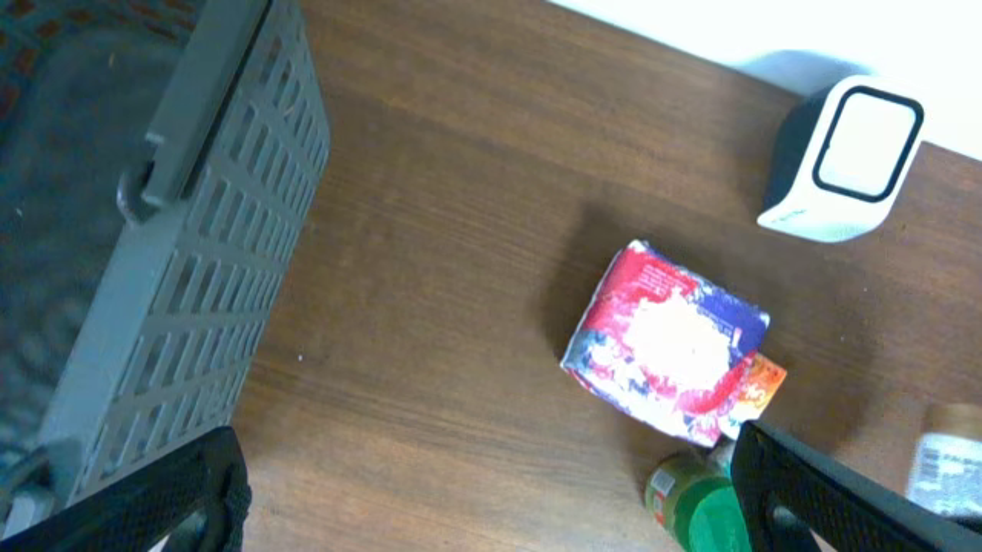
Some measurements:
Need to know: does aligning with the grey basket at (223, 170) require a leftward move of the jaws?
yes

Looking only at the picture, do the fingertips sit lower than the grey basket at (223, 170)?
Yes.

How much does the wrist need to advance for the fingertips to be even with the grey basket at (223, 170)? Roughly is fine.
I'd say 14 centimeters.

